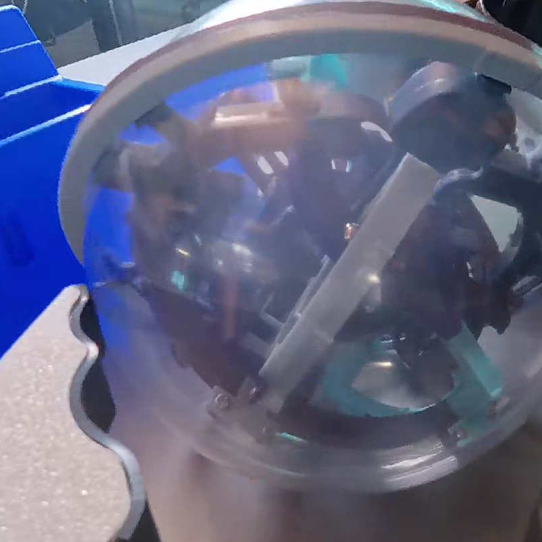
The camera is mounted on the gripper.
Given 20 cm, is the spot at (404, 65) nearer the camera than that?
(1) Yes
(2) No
(1) Yes
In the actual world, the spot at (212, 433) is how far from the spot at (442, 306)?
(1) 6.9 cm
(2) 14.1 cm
(1) 6.9 cm
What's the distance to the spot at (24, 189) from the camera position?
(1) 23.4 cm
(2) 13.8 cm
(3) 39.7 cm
(1) 23.4 cm
